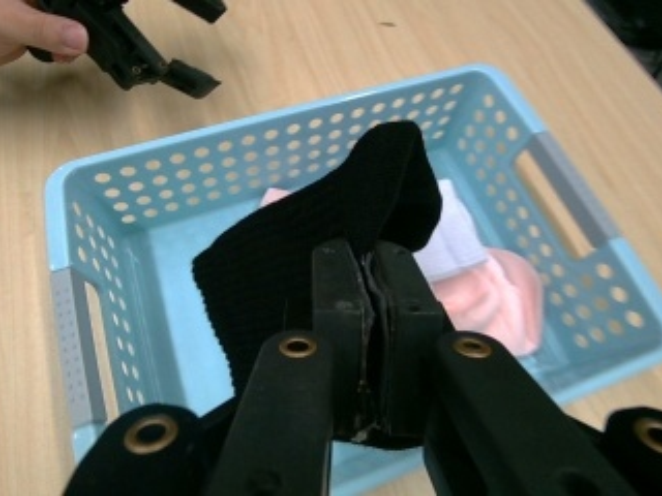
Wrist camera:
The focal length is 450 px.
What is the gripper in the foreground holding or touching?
It is gripping a piece of black ribbed fabric that looks like a sock.
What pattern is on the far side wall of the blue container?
Rows of round holes
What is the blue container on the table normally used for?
It is normally used for storing or carrying small items.
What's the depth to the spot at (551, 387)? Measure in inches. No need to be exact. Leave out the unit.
9
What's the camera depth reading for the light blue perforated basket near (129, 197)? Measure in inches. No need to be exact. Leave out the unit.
11
